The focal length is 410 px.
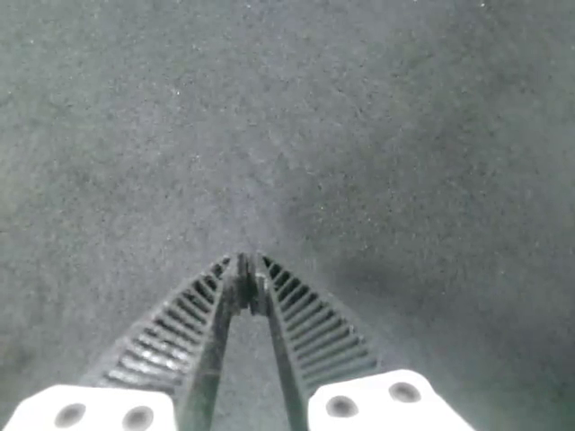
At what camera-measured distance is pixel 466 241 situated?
14.6cm

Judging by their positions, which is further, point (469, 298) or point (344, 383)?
point (469, 298)

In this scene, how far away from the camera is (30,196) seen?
0.582 ft

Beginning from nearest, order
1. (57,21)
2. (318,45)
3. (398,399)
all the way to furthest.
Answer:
(398,399) → (318,45) → (57,21)

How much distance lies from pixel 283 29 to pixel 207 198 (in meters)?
0.076

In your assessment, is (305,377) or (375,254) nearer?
(305,377)

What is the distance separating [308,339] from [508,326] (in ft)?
0.287

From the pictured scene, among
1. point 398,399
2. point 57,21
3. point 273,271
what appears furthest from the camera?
point 57,21

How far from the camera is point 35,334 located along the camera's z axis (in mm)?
168

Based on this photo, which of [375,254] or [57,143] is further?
[57,143]

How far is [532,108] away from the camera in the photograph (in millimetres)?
148

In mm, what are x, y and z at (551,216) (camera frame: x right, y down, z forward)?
(94, 3, 143)

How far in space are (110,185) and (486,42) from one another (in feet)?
0.521

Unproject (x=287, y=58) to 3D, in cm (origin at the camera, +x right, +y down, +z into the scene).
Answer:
(0.2, -6.1, 16.6)

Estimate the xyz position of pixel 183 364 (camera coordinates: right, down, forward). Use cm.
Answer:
(-2.0, 3.1, 8.3)

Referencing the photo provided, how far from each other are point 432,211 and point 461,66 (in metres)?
0.056

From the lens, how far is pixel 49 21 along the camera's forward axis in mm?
188

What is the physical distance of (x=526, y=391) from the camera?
0.450 feet

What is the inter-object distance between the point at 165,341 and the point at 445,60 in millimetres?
139

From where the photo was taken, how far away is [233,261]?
12.2cm

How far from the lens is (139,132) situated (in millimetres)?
173

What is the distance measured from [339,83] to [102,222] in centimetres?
11.2

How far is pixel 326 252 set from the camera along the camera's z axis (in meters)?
0.154
